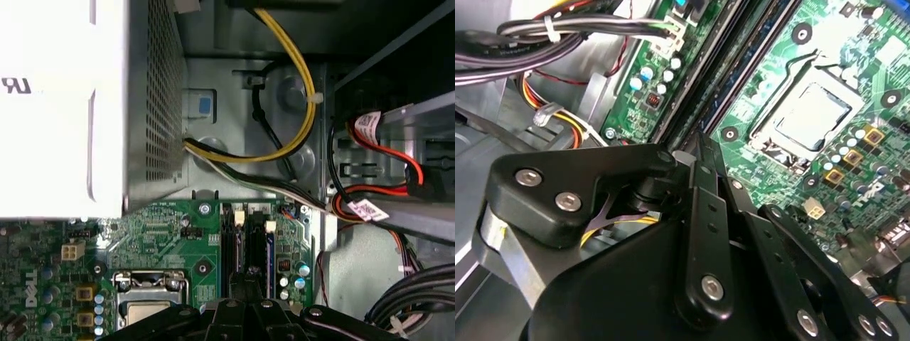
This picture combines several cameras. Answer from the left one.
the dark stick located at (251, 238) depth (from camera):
19.7 cm.
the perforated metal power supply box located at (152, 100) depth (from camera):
9.1 cm.
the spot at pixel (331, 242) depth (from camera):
21.5 cm.
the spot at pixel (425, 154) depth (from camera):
21.8 cm.
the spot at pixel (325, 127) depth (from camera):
21.7 cm.
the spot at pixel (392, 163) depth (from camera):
21.7 cm.
